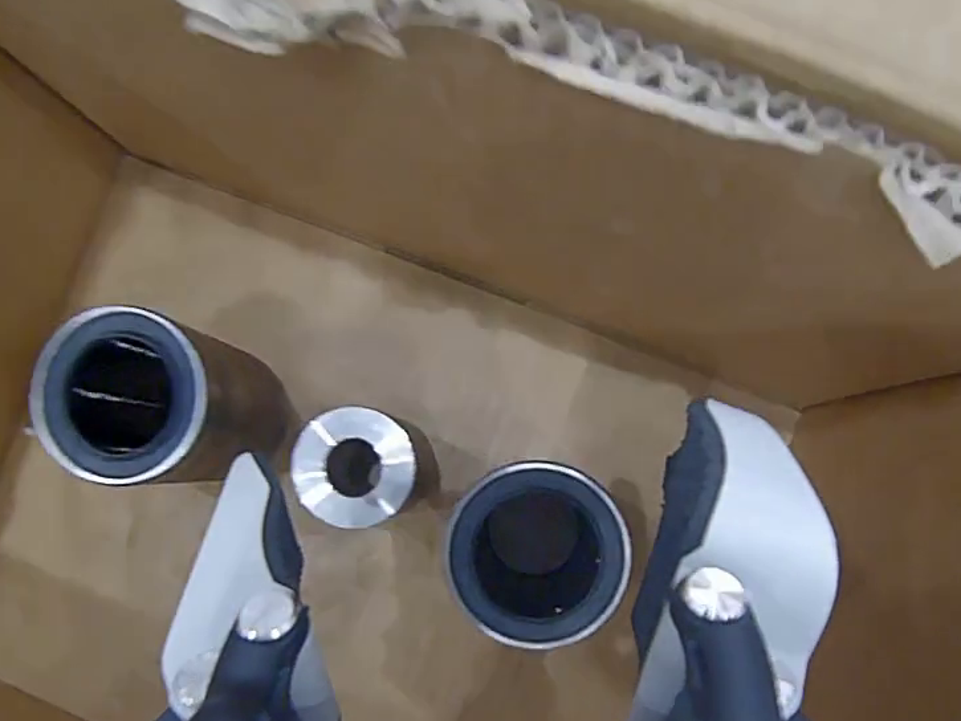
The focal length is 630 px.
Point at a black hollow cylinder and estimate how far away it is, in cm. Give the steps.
Location: (134, 396)
Endpoints: (158, 314), (158, 481)
Size in pixels = 481 - 314 = 167 px
True size ≈ 4.7 cm
Depth = focal length · true size / size in pixels = 630 · 4.7 / 167 = 17.7 cm
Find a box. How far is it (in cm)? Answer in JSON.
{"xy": [941, 129], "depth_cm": 8.5}
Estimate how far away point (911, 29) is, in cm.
8.2
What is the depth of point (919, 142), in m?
0.088
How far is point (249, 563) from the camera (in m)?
0.097
